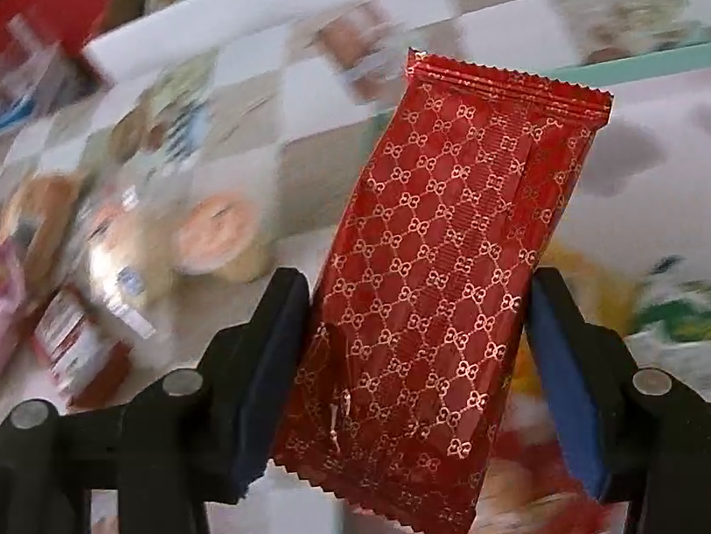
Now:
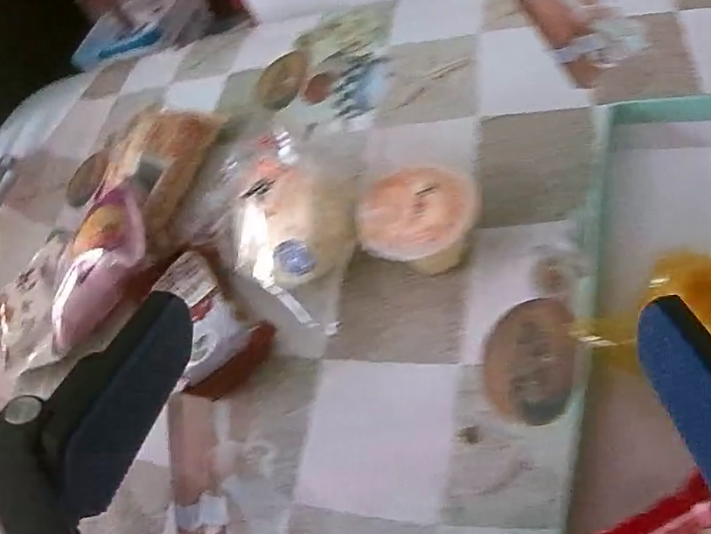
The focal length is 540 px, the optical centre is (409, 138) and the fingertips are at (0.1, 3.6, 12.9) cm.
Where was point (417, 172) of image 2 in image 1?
[215, 197]
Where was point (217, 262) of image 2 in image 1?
[82, 296]
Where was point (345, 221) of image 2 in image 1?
[165, 246]
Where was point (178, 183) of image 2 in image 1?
[52, 236]
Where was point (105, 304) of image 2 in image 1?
[5, 347]
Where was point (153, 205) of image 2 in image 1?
[32, 257]
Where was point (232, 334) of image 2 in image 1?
[95, 354]
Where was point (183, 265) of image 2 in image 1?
[58, 303]
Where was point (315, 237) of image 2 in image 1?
[144, 263]
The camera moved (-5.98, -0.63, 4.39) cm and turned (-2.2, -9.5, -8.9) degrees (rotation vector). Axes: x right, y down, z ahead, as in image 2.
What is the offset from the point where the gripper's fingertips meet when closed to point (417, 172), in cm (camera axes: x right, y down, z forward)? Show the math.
Match in image 1: (215, 197)
Lens distortion: too large to triangulate
Estimated depth ≈ 22.6 cm
Right of the camera = (x - centre x) × depth / focal length = (417 - 409) × 22.6 / 540 = 0.3 cm
Down from the camera = (y - centre y) × depth / focal length = (172 - 138) × 22.6 / 540 = 1.4 cm
From the fingertips = (right, down, depth) - fingertips = (0.3, 1.4, 22.6) - (0.1, 3.6, 12.9) = (0.2, -2.2, 9.7) cm
Between the fingers? no
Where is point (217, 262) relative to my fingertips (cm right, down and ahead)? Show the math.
Match in image 1: (82, 296)
Lens distortion: too large to triangulate
Estimated depth ≈ 24.9 cm
Right of the camera ≈ -9.5 cm
Down from the camera ≈ 6.1 cm
From the fingertips = (right, down, depth) - fingertips = (-9.5, 6.1, 24.9) - (0.1, 3.6, 12.9) = (-9.6, 2.5, 12.0) cm
Between the fingers? no
